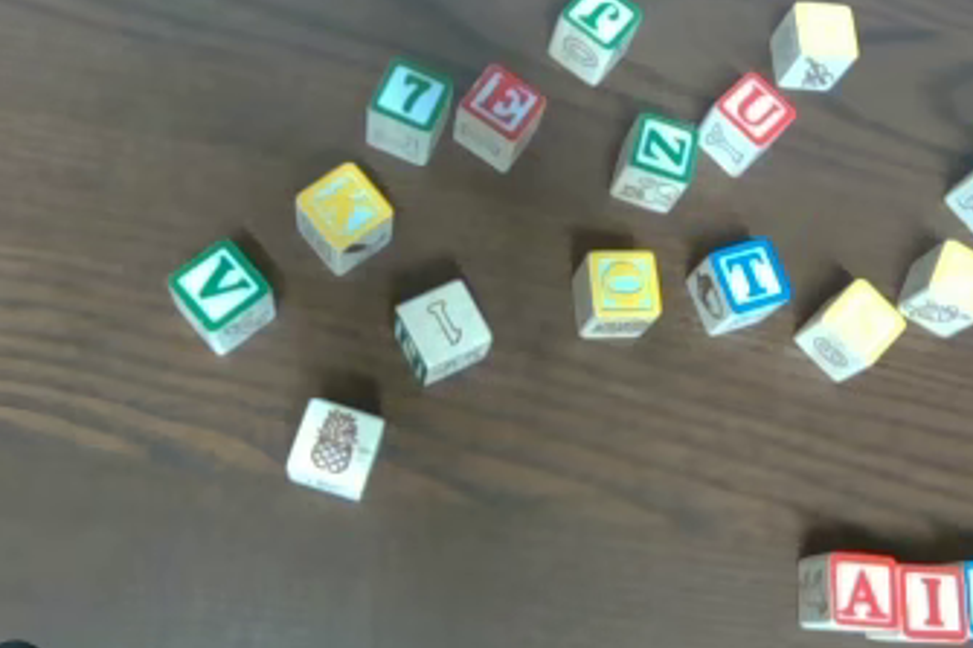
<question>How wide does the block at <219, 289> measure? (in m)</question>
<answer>0.033 metres.</answer>
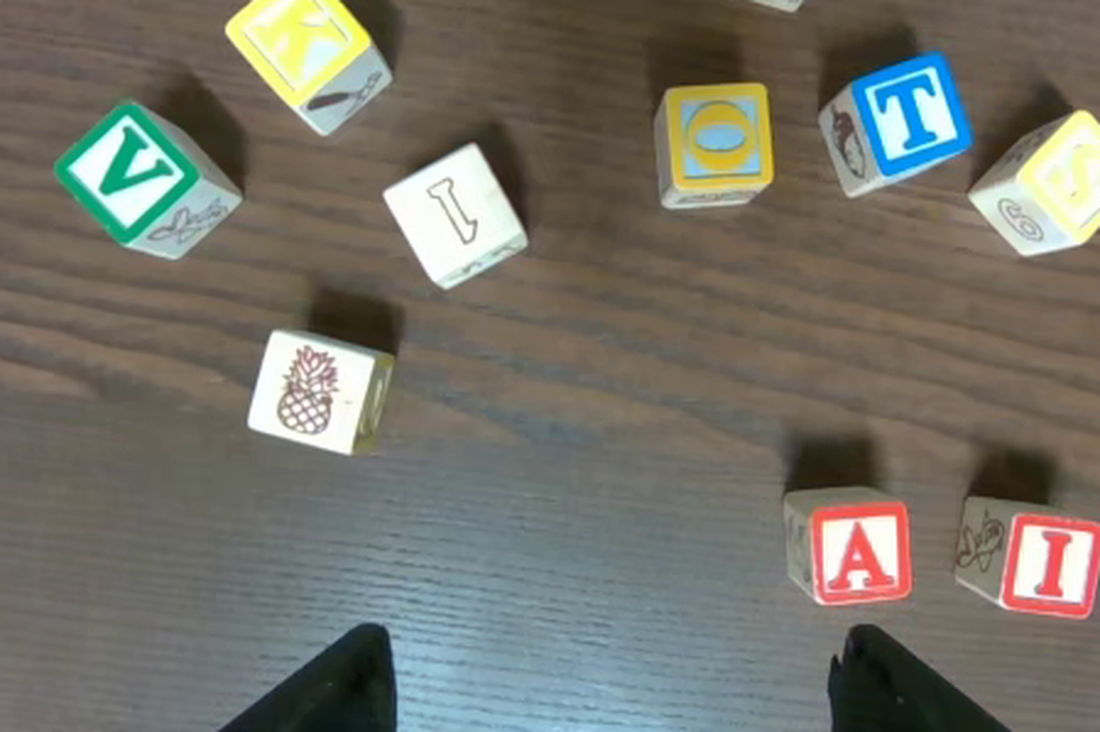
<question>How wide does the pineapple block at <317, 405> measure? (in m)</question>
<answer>0.035 metres.</answer>
